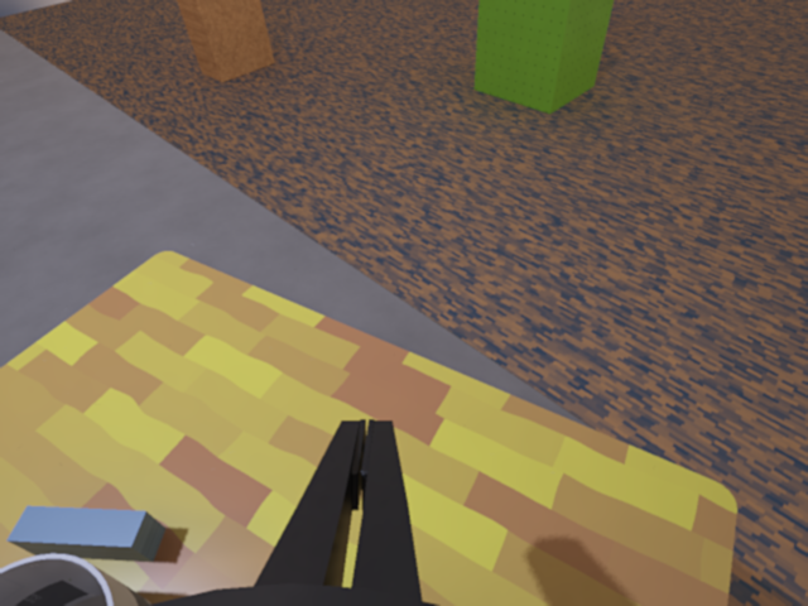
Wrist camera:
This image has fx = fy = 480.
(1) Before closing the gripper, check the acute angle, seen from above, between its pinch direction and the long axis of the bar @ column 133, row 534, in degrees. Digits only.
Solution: 4
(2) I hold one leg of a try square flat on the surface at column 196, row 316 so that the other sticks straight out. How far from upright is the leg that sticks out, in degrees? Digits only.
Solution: 0
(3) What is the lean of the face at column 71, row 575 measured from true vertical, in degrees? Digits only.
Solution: 1
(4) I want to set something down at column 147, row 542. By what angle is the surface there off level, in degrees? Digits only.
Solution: 90
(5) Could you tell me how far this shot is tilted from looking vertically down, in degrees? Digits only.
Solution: 44
